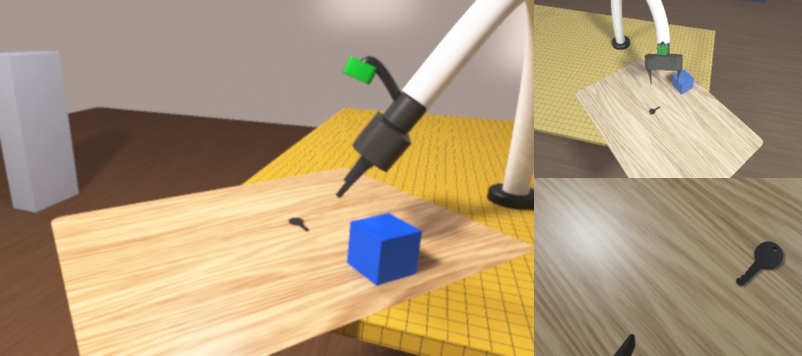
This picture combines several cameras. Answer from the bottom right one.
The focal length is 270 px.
**How do I reposition the tool tip sideways and up or down so it's aimed at the key located at (762, 260) in centimetres?**
4.0 to the right, then 1.6 up

**With 6cm more along my pointing direction, would I still be short of the key located at (762, 260)?**
Yes.

